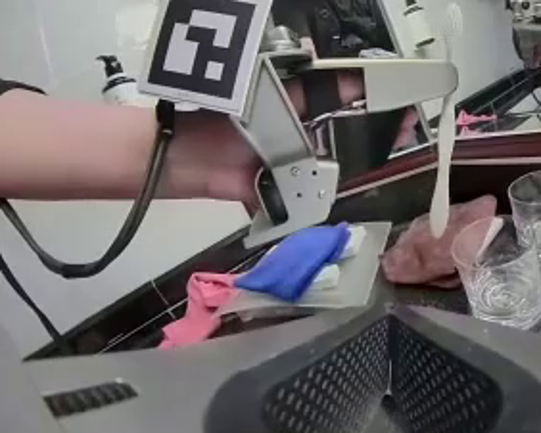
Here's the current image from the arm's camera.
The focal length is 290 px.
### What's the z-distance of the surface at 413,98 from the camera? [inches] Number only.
6.0

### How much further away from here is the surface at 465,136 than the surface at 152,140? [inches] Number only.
4.9

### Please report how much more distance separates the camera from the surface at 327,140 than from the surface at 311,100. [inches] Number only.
1.6

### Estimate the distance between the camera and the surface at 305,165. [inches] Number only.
6.9

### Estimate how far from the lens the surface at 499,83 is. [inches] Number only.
32.7

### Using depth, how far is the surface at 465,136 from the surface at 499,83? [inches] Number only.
36.2

